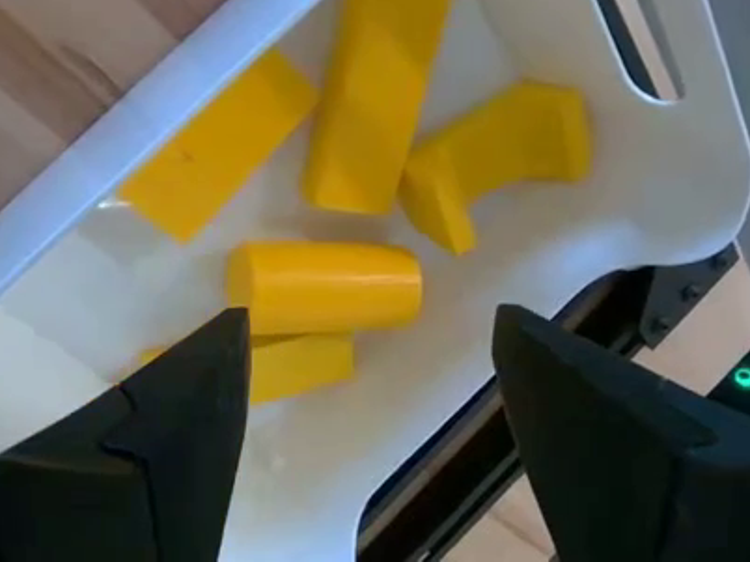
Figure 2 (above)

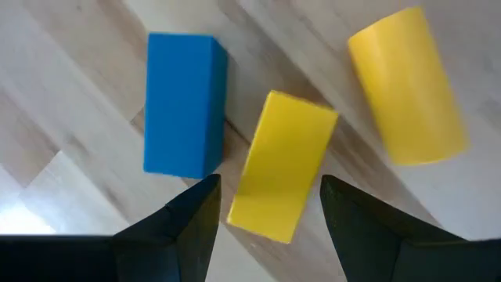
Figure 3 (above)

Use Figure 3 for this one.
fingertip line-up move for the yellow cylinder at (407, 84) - Right by 5 cm, up by 4 cm
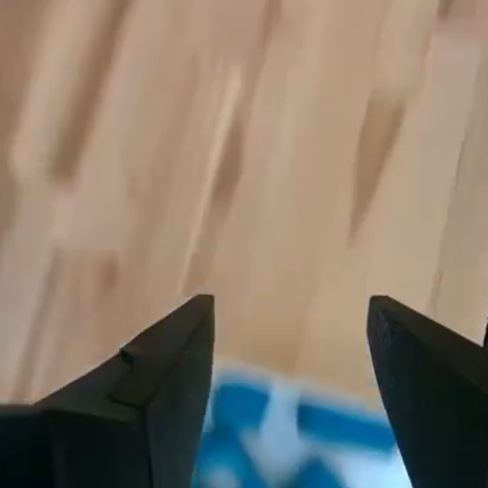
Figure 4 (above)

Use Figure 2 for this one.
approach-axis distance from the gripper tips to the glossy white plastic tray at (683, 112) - 8 cm
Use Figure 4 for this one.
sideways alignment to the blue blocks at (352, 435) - Right by 6 cm
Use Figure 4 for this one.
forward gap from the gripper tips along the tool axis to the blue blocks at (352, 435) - 15 cm
